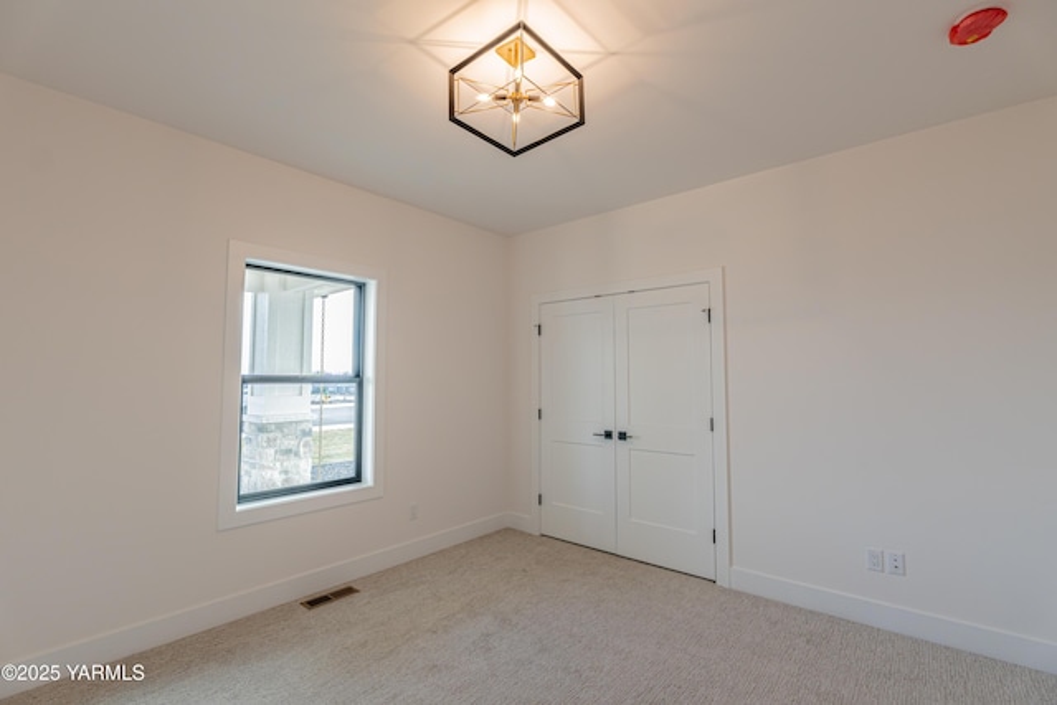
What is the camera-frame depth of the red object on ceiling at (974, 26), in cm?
183.8
